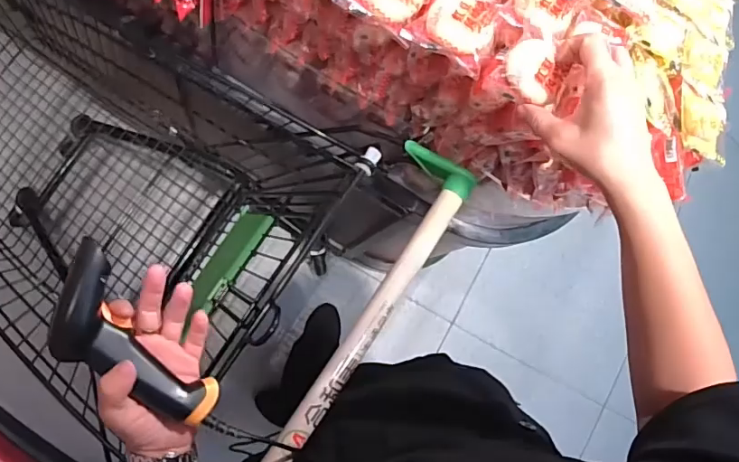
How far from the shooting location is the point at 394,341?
146.6 centimetres

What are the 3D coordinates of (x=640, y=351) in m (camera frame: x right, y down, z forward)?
(0.228, 0.105, 0.424)

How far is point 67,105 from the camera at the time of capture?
96.7 cm

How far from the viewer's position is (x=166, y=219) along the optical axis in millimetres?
1020

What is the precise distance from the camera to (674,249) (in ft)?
1.26

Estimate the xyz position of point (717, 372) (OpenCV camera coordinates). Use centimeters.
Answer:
(28.9, 12.4, 38.9)

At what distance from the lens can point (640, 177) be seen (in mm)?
391

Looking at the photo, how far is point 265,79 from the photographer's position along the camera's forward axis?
730 mm

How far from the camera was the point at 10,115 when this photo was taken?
88.9 centimetres

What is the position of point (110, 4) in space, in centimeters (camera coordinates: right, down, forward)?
(-40.5, -34.3, 74.4)

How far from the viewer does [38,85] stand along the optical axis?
2.981 ft

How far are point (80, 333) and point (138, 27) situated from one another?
59.3cm

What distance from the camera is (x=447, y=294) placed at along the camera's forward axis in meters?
1.50
